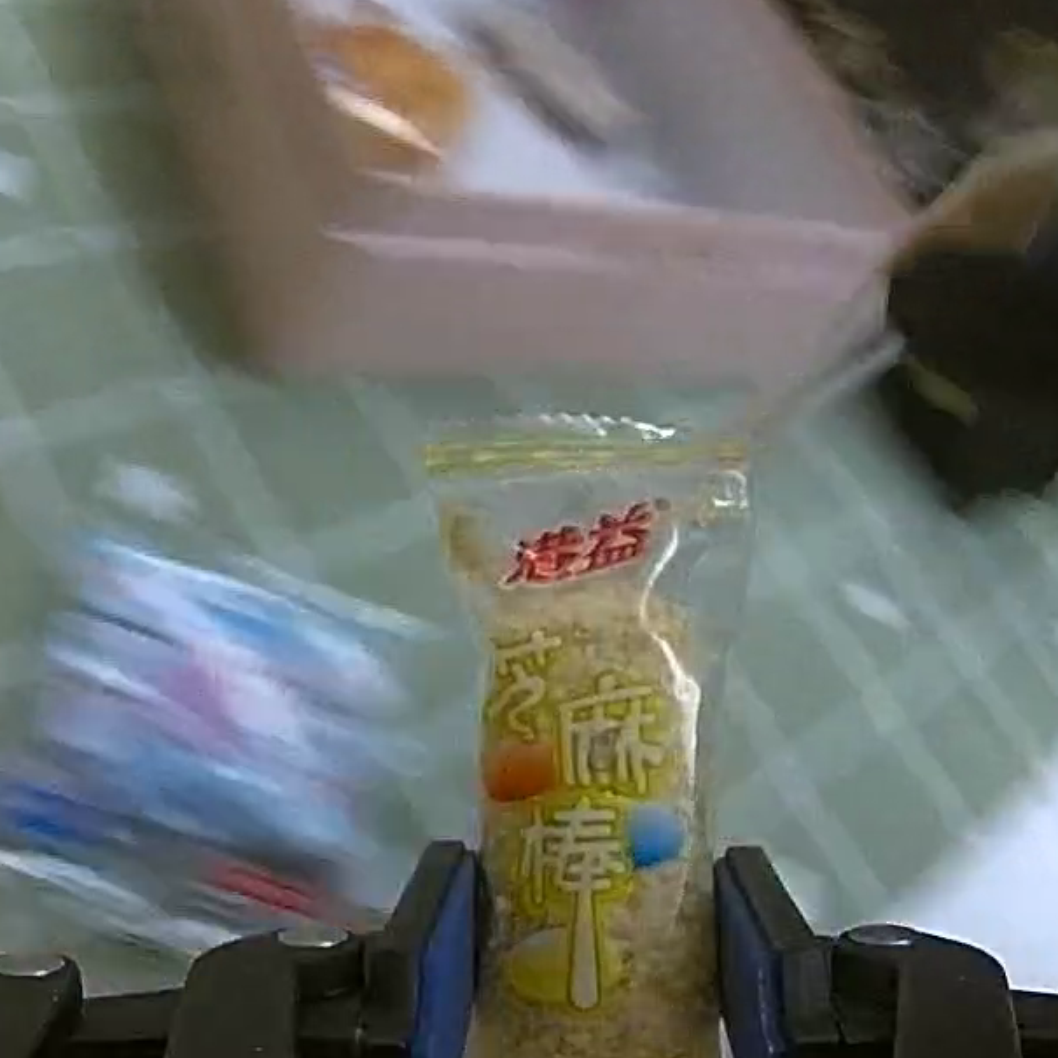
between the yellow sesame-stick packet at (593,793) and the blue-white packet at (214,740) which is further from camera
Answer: blue-white packet
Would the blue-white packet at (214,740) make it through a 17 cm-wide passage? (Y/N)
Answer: Y
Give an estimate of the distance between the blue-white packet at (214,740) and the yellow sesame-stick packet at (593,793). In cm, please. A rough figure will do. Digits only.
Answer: 14
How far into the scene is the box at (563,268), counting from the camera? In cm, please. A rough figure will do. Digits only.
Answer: 31
